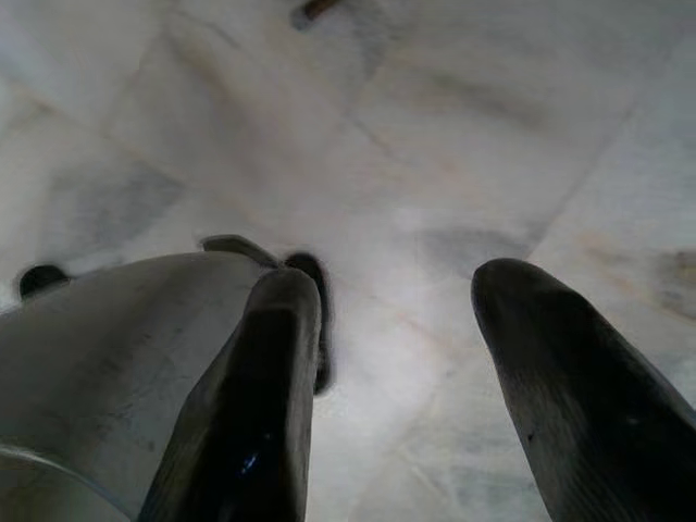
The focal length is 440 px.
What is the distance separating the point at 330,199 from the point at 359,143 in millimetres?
87

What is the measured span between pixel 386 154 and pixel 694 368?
556mm

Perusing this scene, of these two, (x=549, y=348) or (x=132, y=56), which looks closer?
(x=549, y=348)

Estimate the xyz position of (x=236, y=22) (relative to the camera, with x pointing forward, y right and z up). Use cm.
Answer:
(57.5, -14.7, 30.7)

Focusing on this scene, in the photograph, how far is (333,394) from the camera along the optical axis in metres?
0.626

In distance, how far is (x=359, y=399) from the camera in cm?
62.8

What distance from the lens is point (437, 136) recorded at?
1.990 ft

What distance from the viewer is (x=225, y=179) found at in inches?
23.69

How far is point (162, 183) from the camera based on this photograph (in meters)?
0.600

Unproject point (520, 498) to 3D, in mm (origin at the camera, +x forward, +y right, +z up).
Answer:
(649, 256, -360)

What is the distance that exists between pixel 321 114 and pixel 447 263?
0.267 m

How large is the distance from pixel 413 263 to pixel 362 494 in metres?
0.343

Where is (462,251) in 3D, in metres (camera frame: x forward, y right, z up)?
(0.619, 0.161, 0.006)

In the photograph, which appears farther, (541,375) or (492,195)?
(492,195)

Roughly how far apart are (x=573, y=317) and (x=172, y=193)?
23.88 inches

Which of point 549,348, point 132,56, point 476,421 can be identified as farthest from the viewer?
point 476,421

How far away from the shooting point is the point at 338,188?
0.607 metres

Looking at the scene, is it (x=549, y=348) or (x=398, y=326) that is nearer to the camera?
(x=549, y=348)

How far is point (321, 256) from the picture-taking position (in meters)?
0.612

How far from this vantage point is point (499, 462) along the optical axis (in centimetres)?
64.3

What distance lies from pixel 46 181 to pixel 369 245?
44.7 cm

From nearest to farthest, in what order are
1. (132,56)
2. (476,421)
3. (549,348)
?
(549,348) < (132,56) < (476,421)

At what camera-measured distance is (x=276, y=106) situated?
1.906 feet
